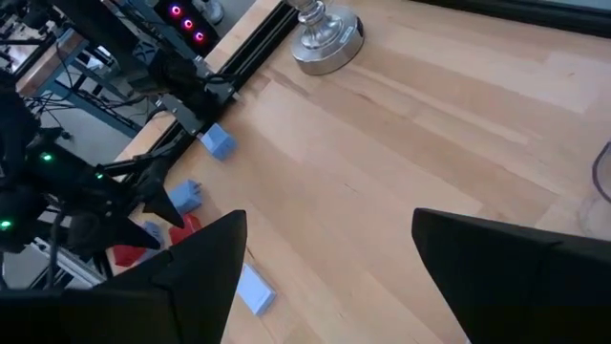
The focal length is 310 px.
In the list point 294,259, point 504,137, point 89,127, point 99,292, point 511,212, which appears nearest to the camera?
point 99,292

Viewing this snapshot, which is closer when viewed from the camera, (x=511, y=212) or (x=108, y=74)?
(x=511, y=212)

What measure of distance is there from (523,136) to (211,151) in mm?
457

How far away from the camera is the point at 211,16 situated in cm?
260.7

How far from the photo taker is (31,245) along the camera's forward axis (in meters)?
0.543

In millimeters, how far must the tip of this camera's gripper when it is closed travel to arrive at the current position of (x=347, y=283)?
287

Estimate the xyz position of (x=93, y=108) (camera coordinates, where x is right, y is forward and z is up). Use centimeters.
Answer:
(-120.1, 174.6, 35.6)

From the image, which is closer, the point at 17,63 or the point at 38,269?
the point at 38,269

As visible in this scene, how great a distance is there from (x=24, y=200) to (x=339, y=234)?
375 mm

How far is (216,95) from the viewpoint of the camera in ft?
2.019

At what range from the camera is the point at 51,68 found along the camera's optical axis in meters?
1.464

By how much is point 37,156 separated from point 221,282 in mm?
415

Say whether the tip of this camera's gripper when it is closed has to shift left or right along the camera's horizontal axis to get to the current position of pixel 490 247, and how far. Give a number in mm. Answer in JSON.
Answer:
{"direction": "right", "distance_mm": 32}

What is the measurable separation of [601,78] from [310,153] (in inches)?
13.98

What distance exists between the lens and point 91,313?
39 millimetres

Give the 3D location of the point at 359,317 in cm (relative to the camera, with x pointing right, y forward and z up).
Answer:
(6.2, 34.6, -16.5)

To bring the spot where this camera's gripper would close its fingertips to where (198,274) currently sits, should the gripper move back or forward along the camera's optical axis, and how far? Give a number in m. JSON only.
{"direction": "back", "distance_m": 0.040}

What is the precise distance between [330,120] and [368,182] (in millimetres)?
127

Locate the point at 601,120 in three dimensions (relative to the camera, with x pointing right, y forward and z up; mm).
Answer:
(311, 321, 52)

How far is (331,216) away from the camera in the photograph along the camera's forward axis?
1.366 ft

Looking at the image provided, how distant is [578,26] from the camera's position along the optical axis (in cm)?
36.7

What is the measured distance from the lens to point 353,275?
36.9cm

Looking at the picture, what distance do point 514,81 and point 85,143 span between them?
2.740 m

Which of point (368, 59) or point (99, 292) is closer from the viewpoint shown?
point (99, 292)

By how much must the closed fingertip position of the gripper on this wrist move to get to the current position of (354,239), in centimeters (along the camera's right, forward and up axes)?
(5.3, 27.9, -6.7)

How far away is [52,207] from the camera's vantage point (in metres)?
0.412

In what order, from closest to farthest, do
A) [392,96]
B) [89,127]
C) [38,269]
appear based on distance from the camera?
[392,96]
[38,269]
[89,127]
